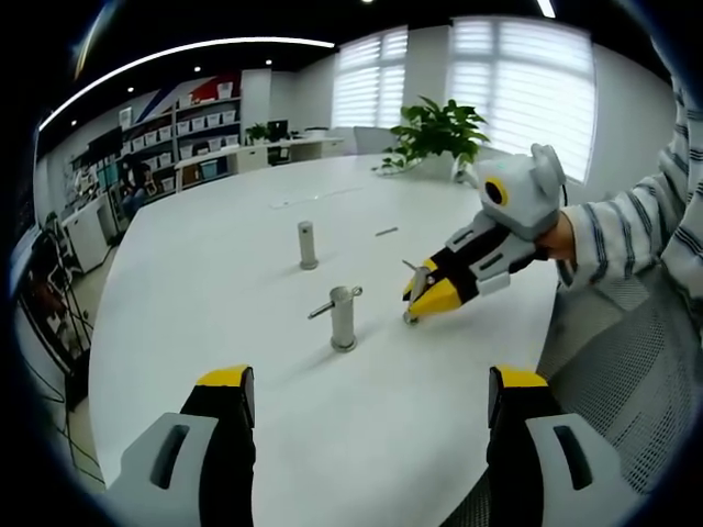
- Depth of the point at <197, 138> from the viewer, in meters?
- About 3.199 meters.
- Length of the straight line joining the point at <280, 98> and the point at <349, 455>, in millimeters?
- Around 5905 millimeters, point to point.
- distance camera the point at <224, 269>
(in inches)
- Roughly 11.9 inches.
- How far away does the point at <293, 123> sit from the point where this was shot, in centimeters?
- The depth is 451.1 centimeters.
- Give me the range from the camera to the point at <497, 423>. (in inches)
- Roughly 2.8 inches from the viewpoint.
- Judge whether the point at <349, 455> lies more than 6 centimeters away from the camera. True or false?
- true
